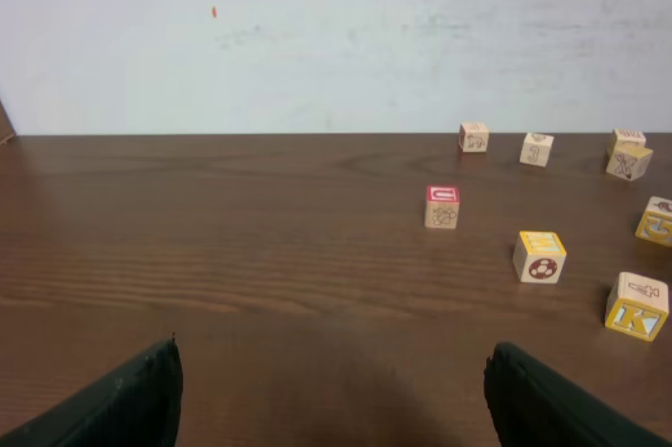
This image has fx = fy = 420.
Input: Pushing the small cream-white wooden ladybird cube at [539, 258] from its left side in the image, would it travel toward the edge or the middle of the photo?
Output: The edge
Input: If the faint-drawing cube at [639, 294] were pushed to the right in the image, would it end up nearer the photo's centre?
Output: No
Input: Is the right half of the image free of the faint-drawing cube at [639, 294]?
Output: No
